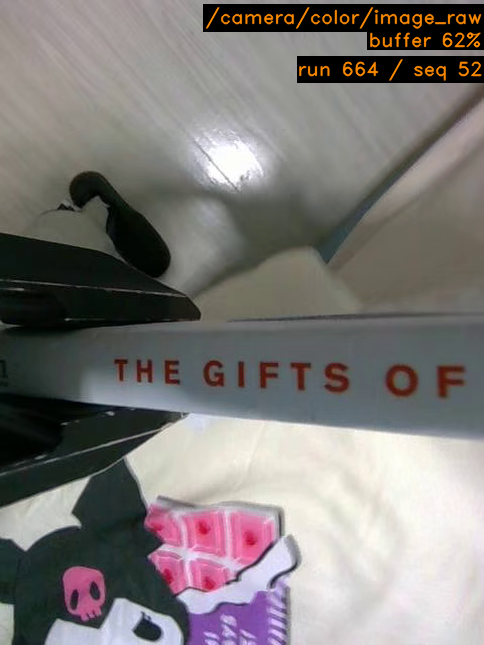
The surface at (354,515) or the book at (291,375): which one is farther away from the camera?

surface at (354,515)

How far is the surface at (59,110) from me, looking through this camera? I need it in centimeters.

56.5

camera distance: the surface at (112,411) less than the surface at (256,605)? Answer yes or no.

yes

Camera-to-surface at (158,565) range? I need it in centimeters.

22.4

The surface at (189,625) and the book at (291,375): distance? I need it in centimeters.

23.5

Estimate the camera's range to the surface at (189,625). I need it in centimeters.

22.8

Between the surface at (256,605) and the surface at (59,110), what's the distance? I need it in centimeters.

62.2

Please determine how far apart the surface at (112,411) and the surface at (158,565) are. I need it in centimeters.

19.2

